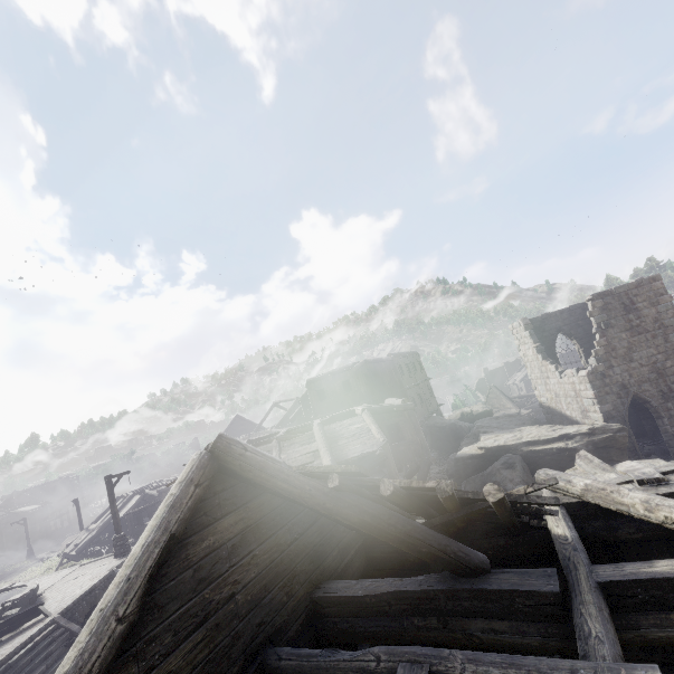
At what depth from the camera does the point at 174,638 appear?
424 centimetres

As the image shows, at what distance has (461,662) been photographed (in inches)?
156

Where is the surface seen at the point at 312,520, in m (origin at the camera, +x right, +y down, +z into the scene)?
(-0.51, 3.77, 7.22)

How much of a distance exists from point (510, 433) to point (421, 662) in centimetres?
1860

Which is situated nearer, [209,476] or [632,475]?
[209,476]

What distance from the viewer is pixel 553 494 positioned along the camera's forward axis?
7488 mm

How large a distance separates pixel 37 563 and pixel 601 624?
2070 inches

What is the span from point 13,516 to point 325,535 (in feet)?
245

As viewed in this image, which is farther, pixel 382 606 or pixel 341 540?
pixel 341 540

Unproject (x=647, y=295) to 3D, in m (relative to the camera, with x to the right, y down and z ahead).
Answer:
(17.19, -2.21, 20.12)

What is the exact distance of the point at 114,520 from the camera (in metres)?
21.4

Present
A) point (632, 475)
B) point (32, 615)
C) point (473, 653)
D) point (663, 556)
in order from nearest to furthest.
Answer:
point (473, 653) → point (663, 556) → point (632, 475) → point (32, 615)

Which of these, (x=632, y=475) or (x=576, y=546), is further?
(x=632, y=475)

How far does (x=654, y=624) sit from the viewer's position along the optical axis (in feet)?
14.5

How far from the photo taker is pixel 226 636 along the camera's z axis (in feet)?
15.7

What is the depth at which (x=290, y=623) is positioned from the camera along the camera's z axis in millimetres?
5798

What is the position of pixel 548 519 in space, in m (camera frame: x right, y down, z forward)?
(3.87, 3.37, 6.56)

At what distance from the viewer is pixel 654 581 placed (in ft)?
14.7

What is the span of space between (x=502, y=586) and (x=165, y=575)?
183 inches

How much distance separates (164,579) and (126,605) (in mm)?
697

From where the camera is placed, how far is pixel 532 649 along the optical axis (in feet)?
15.8

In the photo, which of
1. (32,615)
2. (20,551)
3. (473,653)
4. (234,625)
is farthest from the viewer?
(20,551)

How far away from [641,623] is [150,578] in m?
6.05
